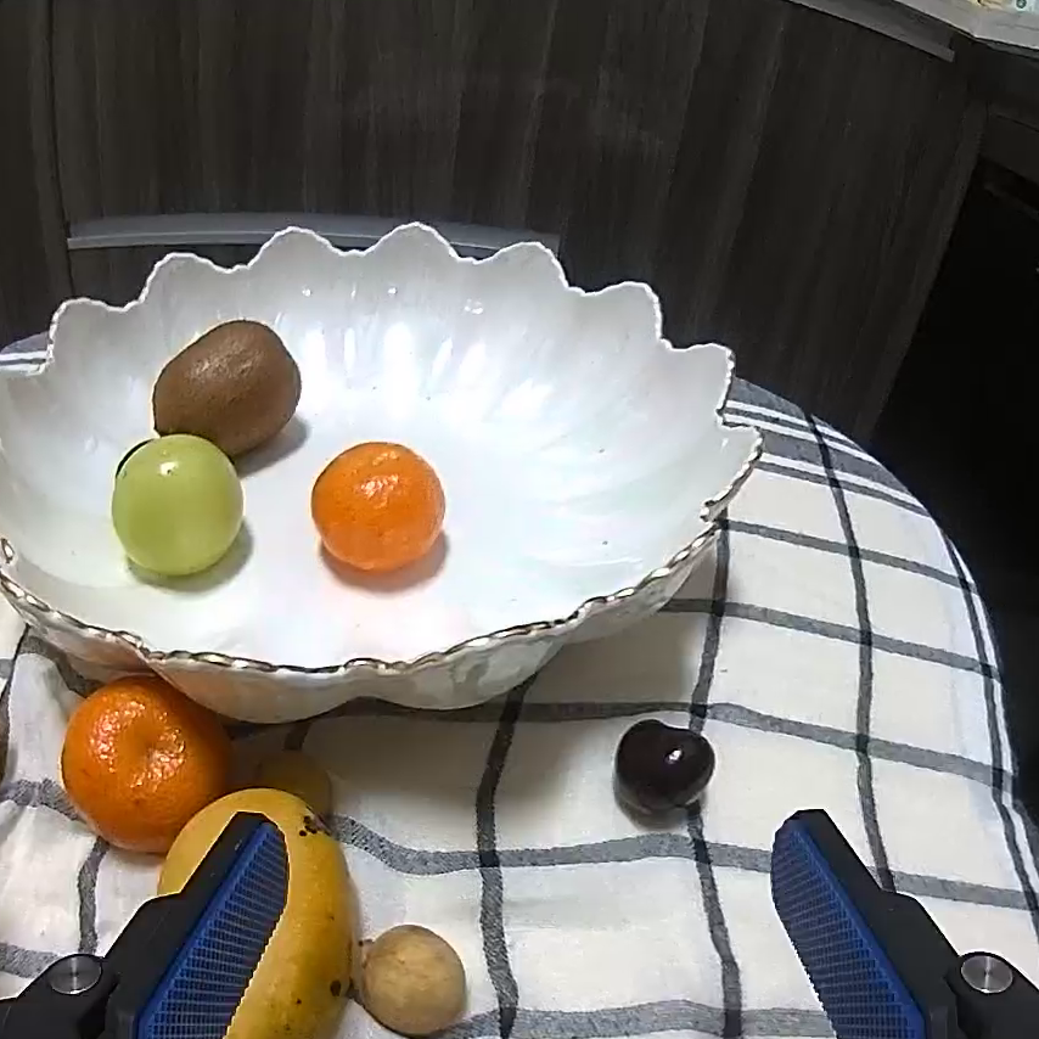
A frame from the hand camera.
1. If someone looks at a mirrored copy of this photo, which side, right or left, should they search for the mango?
right
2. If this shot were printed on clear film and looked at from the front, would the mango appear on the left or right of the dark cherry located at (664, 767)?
left
